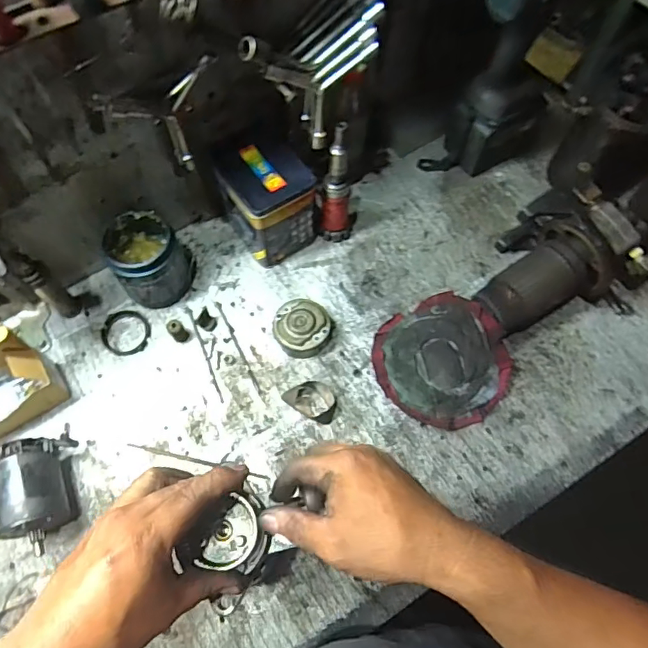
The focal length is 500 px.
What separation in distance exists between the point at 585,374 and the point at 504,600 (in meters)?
0.424

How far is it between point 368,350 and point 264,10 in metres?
0.399

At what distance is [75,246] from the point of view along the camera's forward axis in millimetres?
653

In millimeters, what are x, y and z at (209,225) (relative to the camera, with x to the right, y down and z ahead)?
(-171, -145, 740)

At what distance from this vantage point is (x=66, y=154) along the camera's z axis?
0.535 metres

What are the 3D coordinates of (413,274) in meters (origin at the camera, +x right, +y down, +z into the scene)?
(0.124, -0.068, 0.710)

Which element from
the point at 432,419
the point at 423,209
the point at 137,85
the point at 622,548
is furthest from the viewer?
the point at 622,548

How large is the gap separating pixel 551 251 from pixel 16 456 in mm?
668

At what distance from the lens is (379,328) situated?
662mm

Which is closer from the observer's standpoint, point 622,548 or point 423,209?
point 423,209

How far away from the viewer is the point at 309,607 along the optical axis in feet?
1.728

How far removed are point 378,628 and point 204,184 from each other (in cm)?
58.6

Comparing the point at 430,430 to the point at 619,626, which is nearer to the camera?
the point at 619,626

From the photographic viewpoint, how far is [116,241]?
64.8cm

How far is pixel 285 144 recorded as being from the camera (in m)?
0.651

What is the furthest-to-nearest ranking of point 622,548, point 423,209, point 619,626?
point 622,548 → point 423,209 → point 619,626

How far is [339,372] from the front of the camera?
645 mm

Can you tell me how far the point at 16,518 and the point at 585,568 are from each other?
203.8 centimetres

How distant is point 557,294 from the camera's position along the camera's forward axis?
2.061ft

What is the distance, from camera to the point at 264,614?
0.521 m

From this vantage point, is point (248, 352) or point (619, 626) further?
point (248, 352)

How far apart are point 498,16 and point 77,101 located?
45.5 cm

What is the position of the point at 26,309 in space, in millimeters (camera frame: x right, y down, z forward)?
(-415, -20, 675)
